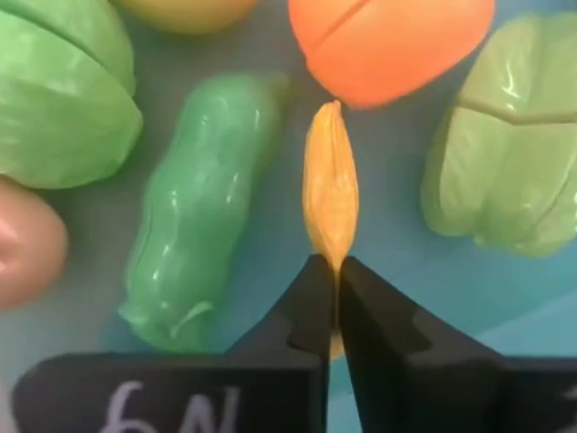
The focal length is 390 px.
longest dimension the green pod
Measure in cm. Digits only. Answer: 7.8
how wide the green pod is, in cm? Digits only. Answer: 2.8
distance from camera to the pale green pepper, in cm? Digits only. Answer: 10.5
